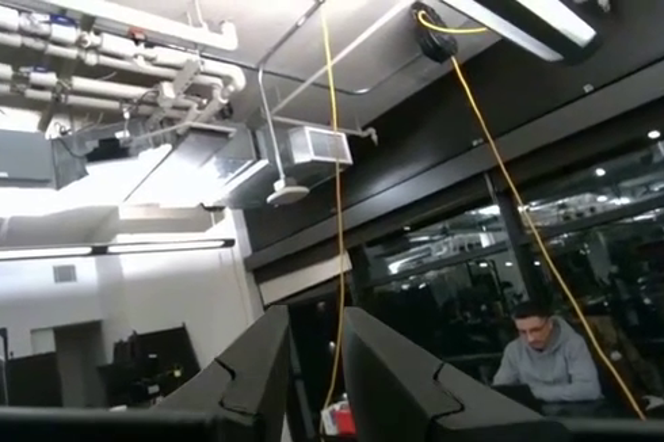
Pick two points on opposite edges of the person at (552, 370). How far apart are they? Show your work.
True size ≈ 41.5 cm
Edge pixels: (543, 401), (567, 324)
Size in pixels = sqrt((567 - 543)^2 + (401 - 324)^2) = 81 px
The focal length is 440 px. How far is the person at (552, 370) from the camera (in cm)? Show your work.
Distance from the camera = focal length * true size / size in pixels = 440 * 41.5 / 81 = 225.4 cm
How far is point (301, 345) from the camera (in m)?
4.708
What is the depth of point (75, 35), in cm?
207.8
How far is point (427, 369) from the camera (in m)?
0.072
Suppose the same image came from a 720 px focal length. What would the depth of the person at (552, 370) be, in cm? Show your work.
Distance from the camera = focal length * true size / size in pixels = 720 * 41.5 / 81 = 368.9 cm
